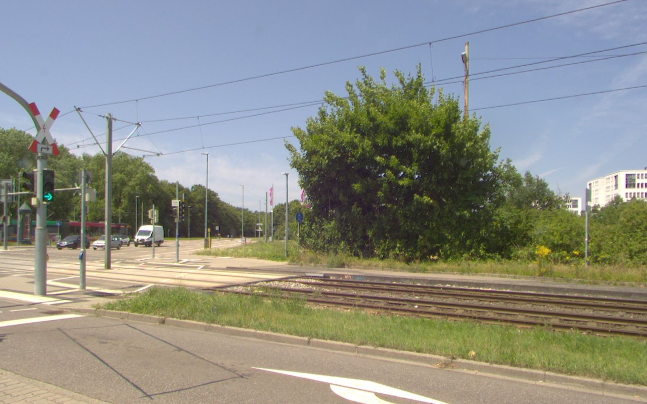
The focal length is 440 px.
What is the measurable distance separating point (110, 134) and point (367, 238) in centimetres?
1534

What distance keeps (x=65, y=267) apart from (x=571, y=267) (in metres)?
23.3

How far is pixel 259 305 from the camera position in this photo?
919 cm

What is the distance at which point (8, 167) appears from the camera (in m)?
69.0

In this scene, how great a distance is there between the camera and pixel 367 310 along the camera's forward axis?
1061 centimetres

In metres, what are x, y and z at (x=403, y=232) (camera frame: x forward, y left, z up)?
(23.95, -4.31, -1.60)

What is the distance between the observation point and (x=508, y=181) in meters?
22.4

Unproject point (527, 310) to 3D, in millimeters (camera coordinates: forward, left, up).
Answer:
(10270, -4676, -2397)

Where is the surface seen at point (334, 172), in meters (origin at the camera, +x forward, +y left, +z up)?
(24.88, -0.59, 1.60)

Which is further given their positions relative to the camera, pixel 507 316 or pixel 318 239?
pixel 318 239

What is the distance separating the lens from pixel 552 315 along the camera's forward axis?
9992mm

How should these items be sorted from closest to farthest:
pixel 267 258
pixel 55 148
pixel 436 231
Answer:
1. pixel 55 148
2. pixel 436 231
3. pixel 267 258

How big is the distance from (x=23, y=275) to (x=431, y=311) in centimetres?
1471

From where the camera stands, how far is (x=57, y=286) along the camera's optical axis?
1290cm

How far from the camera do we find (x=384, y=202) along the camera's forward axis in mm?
24135

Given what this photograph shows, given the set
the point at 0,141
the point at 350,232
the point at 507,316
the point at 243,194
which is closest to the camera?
the point at 507,316

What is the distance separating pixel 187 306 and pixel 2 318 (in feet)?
10.7

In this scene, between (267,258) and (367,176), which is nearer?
(367,176)

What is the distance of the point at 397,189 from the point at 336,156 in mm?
3647

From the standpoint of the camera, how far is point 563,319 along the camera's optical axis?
9820 mm

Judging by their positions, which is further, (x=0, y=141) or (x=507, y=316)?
(x=0, y=141)

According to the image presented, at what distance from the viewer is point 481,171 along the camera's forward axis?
2224 centimetres

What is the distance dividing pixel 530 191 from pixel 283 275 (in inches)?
2400
